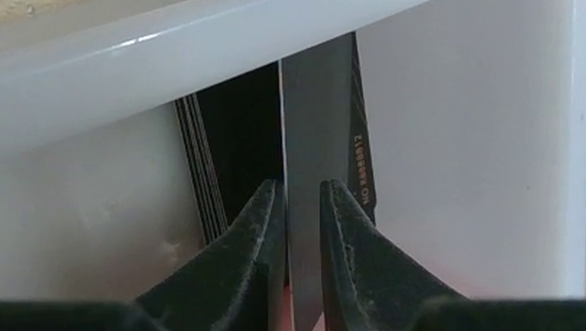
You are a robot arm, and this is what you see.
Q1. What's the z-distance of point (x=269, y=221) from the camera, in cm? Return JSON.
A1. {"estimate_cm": 11.3}

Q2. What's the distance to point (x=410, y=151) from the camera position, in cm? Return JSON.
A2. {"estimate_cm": 18.8}

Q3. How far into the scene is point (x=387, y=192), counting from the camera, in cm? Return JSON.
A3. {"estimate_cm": 20.8}

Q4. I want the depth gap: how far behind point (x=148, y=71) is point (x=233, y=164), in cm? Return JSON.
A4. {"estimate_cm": 9.4}

